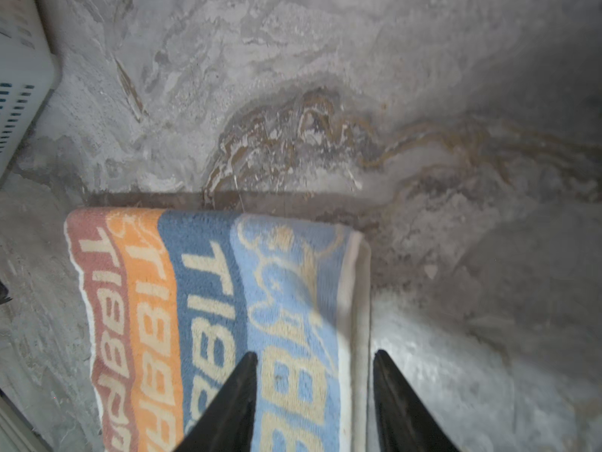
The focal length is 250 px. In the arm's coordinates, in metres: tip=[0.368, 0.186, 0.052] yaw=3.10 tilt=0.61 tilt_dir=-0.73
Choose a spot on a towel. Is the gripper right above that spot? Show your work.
Towel: at (202, 287)
Spot straight below the gripper: (336, 336)
Offset right in the picture ≈ -0.091 m
Offset up in the picture ≈ 0.006 m
Picture right, in the arm's axes = (cos(yaw), sin(yaw)) = (cos(3.10), sin(3.10)) = (-0.999, 0.042)
Picture up, in the arm's axes = (-sin(yaw), cos(yaw)) = (-0.042, -0.999)
Move = offset right × picture right + offset up × picture up = -0.091 × (-0.999, 0.042) + 0.006 × (-0.042, -0.999) = (0.091, -0.010) m
New position = tip + move = (0.368, 0.186) + (0.091, -0.010) = (0.459, 0.176) m
Distance to move = √(0.091² + (-0.010)²) = 0.092 m
Lined up (within 0.02 m)? 0.092 ≥ 0.02, so no
